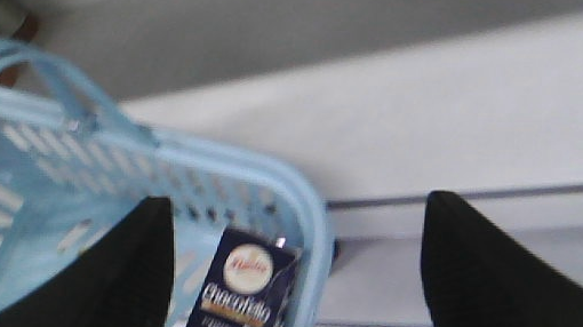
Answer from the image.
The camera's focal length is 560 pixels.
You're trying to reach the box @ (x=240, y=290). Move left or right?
For the box @ (x=240, y=290), it's left.
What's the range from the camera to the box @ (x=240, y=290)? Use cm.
Looks like 27.2 cm.
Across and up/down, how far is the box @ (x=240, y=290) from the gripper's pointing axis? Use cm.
It's 2.4 cm left and 11.4 cm down.
